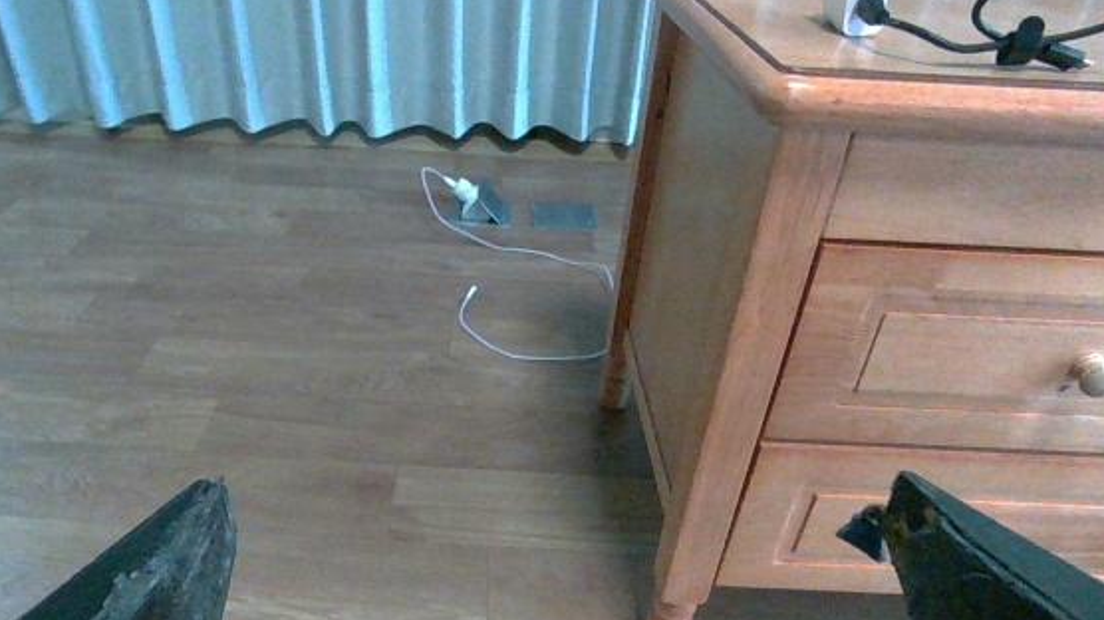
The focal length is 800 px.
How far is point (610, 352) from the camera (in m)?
0.95
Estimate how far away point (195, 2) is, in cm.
160.8
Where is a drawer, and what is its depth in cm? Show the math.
Location: (922, 346)
Edges: (793, 341), (1082, 354)
Size in the image = √((1082 - 793)² + (354 - 341)²) = 289 px
Physical size ≈ 18.3 cm
Depth = focal length · physical size / size in the image = 800 · 18.3 / 289 = 50.7 cm
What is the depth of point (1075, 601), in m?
0.07
